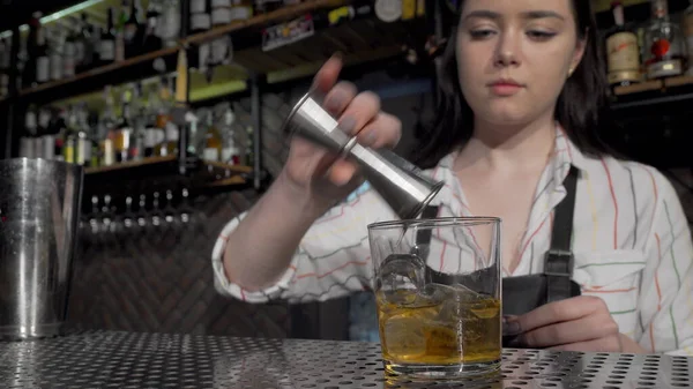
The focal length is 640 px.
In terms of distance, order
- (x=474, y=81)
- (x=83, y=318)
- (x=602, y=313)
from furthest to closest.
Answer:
(x=83, y=318) → (x=474, y=81) → (x=602, y=313)

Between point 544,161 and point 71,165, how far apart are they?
104 centimetres

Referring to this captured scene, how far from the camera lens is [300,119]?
0.69 meters

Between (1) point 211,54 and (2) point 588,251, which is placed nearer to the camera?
(2) point 588,251

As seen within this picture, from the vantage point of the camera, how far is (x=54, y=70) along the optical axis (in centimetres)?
352

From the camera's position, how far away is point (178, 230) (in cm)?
332

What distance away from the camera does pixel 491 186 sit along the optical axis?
1.52 metres

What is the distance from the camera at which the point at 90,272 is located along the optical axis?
370 centimetres

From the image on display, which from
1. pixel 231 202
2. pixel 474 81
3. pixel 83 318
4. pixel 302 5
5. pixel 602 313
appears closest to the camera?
pixel 602 313

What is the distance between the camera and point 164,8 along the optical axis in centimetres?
322

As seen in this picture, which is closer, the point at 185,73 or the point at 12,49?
the point at 185,73

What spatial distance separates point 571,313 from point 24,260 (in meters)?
0.83

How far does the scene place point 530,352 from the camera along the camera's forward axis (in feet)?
2.19

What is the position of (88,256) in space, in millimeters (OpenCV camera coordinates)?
(-1500, 363, 3729)

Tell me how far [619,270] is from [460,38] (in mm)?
604

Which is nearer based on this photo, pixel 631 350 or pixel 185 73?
pixel 631 350

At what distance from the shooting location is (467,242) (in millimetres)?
554

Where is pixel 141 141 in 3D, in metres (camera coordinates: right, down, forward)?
(-1.03, -0.27, 3.21)

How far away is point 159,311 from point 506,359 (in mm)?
3004

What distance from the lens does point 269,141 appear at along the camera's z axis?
10.1ft

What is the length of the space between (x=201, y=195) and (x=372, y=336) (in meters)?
1.26

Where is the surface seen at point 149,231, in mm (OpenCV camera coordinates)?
(-1056, 198, 3439)

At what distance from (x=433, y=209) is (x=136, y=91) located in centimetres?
225
